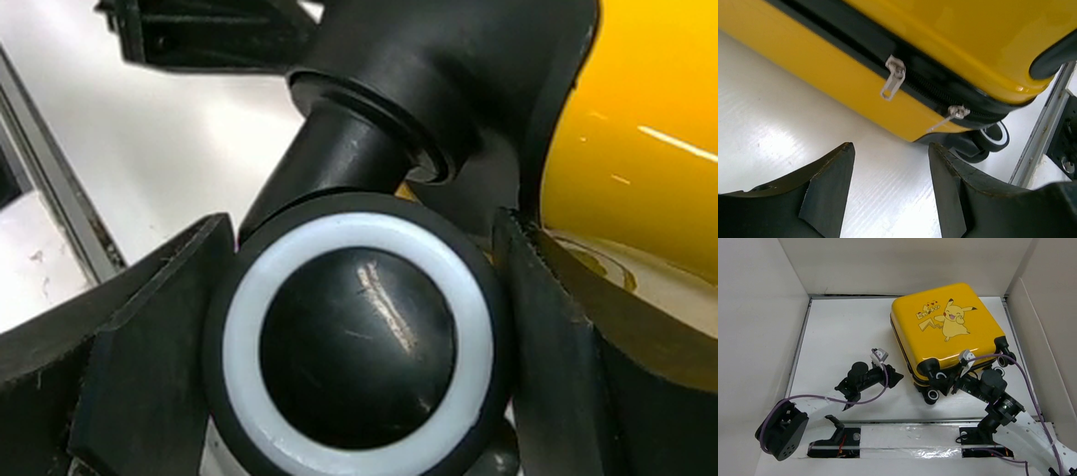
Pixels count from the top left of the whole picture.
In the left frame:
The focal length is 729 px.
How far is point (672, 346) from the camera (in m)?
0.078
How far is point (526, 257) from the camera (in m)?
0.116
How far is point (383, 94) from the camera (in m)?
0.141
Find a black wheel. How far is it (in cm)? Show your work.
Pixel: (357, 351)
Opposite edges: (204, 354), (512, 354)
Apparent size = 512 − 204 = 308 px
Real size ≈ 5.0 cm
Depth = focal length × real size ÷ apparent size = 729 × 5.0 ÷ 308 = 11.8 cm
